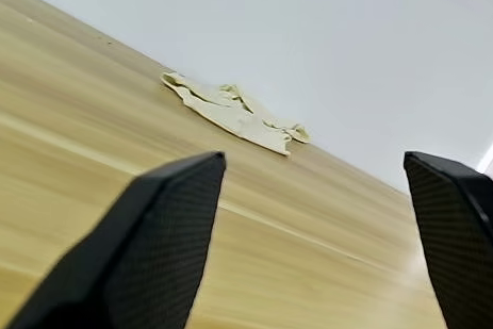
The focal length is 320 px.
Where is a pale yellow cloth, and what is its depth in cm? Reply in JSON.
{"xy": [228, 107], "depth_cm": 55.4}
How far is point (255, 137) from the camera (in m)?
0.533
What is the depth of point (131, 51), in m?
0.539
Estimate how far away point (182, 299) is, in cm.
7.5
